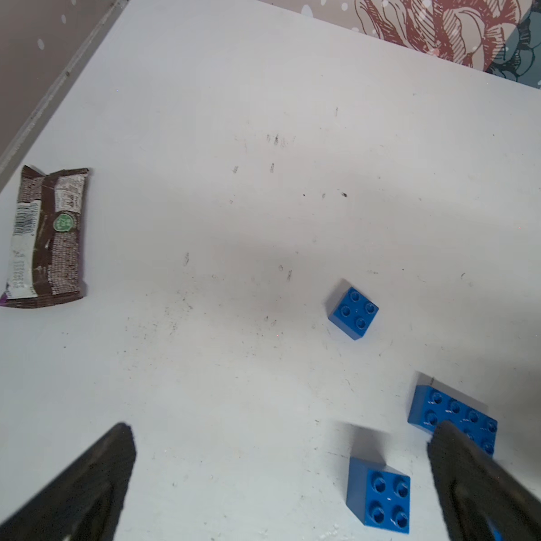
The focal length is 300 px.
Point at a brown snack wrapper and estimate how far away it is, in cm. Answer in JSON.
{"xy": [43, 282], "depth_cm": 25.2}
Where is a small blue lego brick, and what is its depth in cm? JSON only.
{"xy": [353, 314], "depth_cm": 27.0}
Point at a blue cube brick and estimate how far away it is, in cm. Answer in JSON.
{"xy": [434, 406], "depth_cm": 25.1}
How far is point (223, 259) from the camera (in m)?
0.292
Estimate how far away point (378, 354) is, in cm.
28.0
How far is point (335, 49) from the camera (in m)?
0.414
